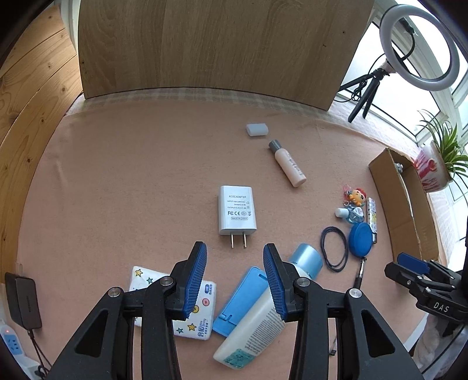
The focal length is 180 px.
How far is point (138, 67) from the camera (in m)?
0.221
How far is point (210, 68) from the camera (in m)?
0.258
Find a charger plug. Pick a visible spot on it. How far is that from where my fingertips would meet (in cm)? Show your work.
Where the fingertips would meet: pixel (234, 245), depth ≈ 13.1 cm
Charger plug: pixel (236, 210), depth ≈ 17.3 cm
Forward = object depth - fingertip depth = 17.3 - 13.1 = 4.2 cm
Right of the fingertips ≈ 0.2 cm
Down from the fingertips ≈ -2.4 cm
Total distance = √(forward² + right² + down²) = √(4.2² + 0.2² + (-2.4)²) = 4.8 cm
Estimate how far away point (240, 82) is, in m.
0.291
